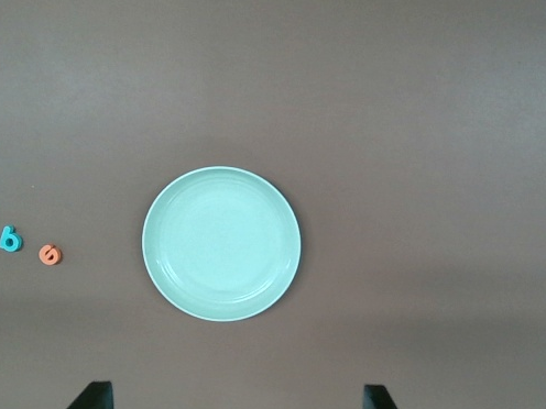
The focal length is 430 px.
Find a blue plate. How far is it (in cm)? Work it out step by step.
Pixel: (221, 243)
Edge pixels: (142, 244), (299, 244)
Size in the image = 299 − 142 = 157 px
Actual size ≈ 19.8 cm
Depth = focal length × actual size ÷ size in the image = 430 × 19.8 ÷ 157 = 54.2 cm
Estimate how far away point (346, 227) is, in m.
0.55
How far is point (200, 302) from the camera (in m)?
0.56
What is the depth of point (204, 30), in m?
0.51
